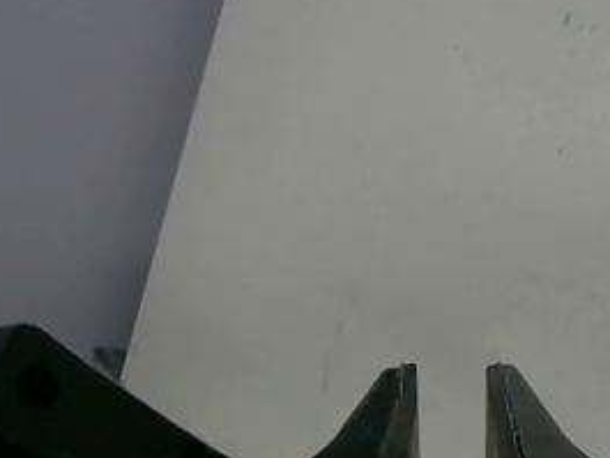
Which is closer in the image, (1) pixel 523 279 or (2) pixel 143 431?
(2) pixel 143 431

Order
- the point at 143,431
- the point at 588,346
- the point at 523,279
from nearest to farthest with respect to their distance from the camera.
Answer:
the point at 143,431 → the point at 588,346 → the point at 523,279

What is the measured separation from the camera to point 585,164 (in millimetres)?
396

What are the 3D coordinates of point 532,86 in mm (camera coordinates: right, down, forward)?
(111, -70, 432)

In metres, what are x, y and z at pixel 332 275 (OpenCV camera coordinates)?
(0.017, 0.028, 0.548)

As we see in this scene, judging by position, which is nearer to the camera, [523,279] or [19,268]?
[523,279]

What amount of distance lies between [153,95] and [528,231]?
41.9cm

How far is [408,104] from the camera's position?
51.1cm

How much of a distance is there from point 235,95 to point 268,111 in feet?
0.171

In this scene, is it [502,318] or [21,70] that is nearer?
[502,318]

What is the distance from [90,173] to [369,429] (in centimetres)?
66.9

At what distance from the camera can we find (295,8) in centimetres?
63.1

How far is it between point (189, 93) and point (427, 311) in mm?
370

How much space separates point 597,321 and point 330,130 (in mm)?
245

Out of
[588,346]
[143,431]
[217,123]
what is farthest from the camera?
[217,123]

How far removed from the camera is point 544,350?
402 mm

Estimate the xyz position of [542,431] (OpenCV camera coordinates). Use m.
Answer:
(0.029, 0.025, 0.107)

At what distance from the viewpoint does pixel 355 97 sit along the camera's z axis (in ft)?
1.825

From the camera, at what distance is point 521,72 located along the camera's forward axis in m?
0.440

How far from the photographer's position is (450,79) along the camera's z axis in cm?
48.4

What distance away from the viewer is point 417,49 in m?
0.512

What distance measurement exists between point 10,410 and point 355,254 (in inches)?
15.10

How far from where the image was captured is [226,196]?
0.670 metres
